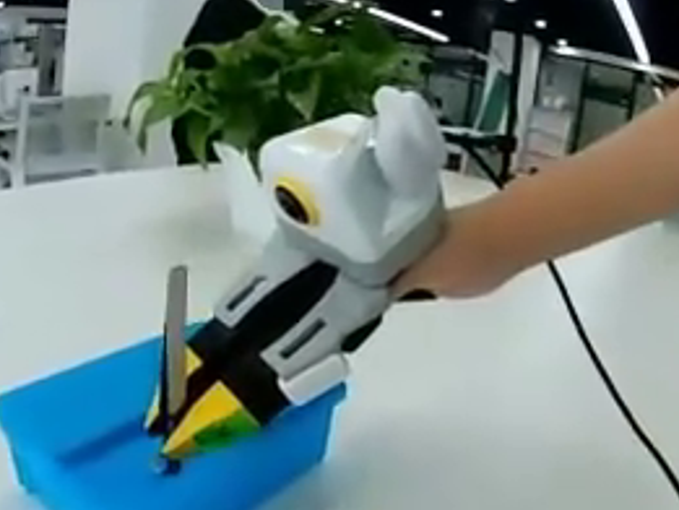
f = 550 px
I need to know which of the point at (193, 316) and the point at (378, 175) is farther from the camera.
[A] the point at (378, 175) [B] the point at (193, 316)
B
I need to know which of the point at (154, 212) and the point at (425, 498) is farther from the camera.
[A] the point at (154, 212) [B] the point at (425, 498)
A
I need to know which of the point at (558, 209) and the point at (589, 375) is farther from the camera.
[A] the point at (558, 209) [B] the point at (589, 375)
B
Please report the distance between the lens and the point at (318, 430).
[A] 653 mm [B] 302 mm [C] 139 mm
B
